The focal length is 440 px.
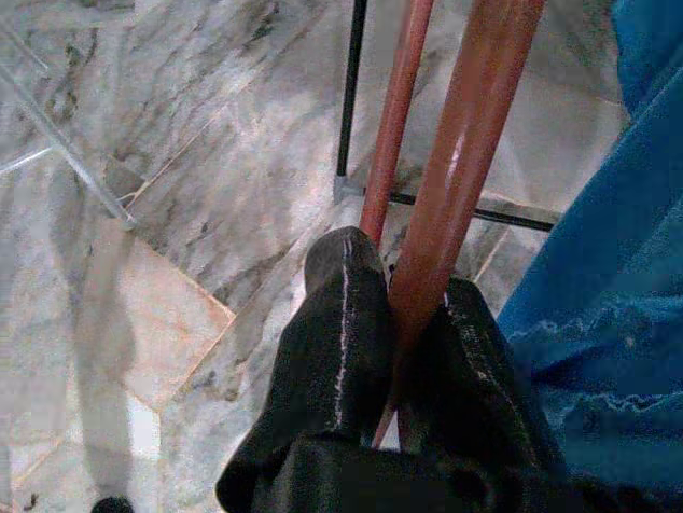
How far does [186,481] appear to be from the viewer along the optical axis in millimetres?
694

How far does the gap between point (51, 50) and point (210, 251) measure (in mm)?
556

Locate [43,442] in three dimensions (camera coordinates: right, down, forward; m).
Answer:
(-0.477, 0.297, 0.702)

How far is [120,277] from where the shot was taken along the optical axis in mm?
777

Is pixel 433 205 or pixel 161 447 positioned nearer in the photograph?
pixel 433 205

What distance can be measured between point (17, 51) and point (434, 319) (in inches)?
45.00

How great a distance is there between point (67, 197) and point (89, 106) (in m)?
0.198

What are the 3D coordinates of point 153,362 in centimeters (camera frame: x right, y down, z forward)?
(-31.8, 18.0, 73.9)

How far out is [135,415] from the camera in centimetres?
71.7

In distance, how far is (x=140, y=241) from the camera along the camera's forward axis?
79.6cm

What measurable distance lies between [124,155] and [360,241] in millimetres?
892

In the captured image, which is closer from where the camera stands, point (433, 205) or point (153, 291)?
point (433, 205)

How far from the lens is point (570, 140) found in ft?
2.896

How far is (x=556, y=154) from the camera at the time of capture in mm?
872

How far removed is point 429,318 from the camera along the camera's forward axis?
0.068 meters

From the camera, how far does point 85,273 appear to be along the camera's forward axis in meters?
0.777

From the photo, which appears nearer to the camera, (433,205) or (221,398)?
(433,205)

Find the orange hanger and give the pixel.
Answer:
(456, 161)
